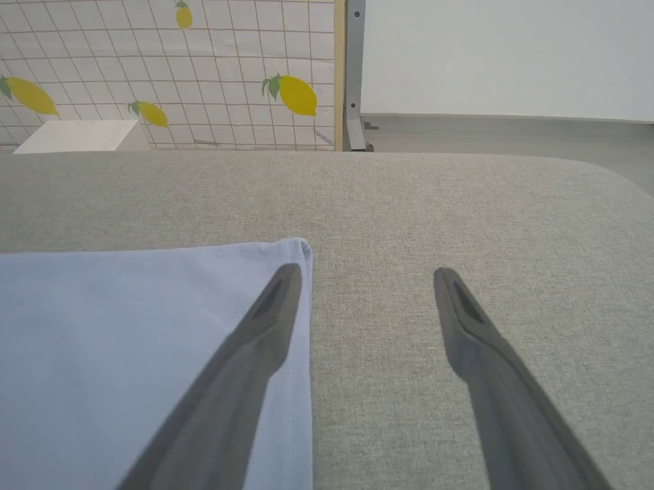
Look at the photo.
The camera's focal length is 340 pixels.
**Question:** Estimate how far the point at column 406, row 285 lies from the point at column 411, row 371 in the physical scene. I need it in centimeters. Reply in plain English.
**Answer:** Best guess: 5.4 cm.

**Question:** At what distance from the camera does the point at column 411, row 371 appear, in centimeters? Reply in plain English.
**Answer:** Around 17.0 cm.

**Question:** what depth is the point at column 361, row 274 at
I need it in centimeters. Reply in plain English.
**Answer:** Maybe 21.1 cm.

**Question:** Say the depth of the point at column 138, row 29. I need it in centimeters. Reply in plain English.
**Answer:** Its depth is about 61.9 cm.

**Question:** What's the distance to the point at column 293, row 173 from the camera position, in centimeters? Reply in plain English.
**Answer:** 28.9 cm, roughly.

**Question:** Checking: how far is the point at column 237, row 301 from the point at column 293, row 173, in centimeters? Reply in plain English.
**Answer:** About 13.3 cm, straight-line.

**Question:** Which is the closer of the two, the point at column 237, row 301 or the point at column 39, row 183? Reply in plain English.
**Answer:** I'd say the point at column 237, row 301.

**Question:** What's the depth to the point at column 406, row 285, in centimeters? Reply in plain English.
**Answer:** I'd estimate 20.6 cm.

